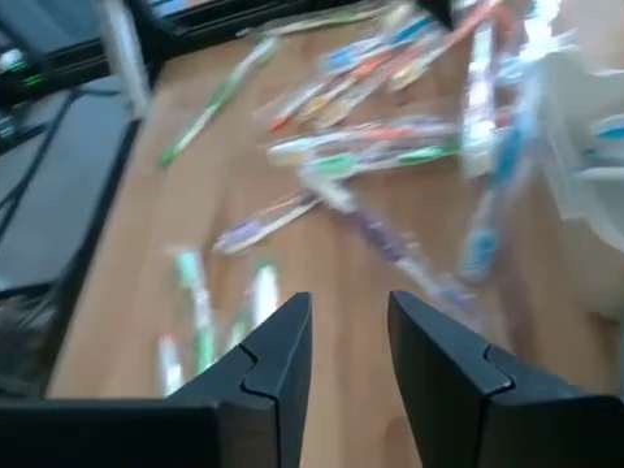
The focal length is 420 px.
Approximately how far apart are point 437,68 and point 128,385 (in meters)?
0.35

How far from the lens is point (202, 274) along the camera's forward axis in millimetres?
318

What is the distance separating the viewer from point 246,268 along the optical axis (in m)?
0.31

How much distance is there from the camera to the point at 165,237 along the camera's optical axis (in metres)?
0.35

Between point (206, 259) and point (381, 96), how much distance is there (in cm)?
20.3

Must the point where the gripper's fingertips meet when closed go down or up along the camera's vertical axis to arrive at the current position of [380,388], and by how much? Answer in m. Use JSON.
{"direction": "down", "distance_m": 0.068}

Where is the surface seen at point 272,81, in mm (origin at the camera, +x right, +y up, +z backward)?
(-40, 153, -422)

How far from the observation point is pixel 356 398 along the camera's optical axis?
0.778ft

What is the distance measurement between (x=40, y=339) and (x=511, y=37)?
45.2 cm

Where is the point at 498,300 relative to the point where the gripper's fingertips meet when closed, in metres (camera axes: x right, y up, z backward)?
(0.097, -0.021, -0.135)

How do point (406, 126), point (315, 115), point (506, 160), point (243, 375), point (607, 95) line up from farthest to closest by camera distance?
point (315, 115) > point (406, 126) > point (506, 160) > point (607, 95) > point (243, 375)

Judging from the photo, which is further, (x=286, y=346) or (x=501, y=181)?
(x=501, y=181)

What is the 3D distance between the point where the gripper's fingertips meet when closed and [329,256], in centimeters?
18.6

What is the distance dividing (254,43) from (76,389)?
0.39 m

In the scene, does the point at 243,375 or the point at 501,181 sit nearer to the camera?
the point at 243,375

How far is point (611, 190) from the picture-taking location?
244 mm

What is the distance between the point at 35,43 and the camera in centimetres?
58.8

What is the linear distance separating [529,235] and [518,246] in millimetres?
10

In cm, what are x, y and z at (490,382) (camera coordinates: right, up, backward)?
(2.6, -2.2, -6.1)

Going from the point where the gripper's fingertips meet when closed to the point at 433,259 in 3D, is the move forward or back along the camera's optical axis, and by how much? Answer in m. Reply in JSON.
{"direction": "forward", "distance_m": 0.161}

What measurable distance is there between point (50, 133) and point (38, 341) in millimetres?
2349

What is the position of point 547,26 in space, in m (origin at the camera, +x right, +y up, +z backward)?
(0.200, 0.176, -0.352)

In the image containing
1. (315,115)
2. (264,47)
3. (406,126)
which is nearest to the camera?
(406,126)

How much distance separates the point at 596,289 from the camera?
7.98 inches

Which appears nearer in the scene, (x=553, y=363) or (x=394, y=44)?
(x=553, y=363)

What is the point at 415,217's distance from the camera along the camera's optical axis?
29.2 cm

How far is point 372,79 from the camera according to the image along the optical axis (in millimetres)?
376
